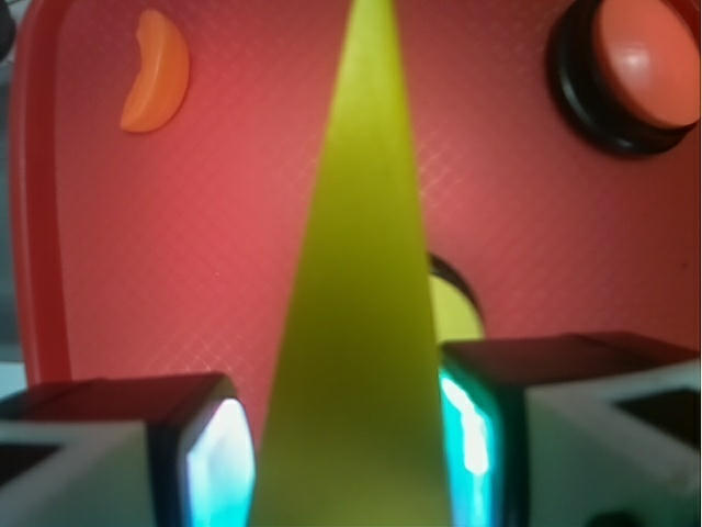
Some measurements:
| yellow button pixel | (454, 314) |
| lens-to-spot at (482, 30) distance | 6.8 inches. |
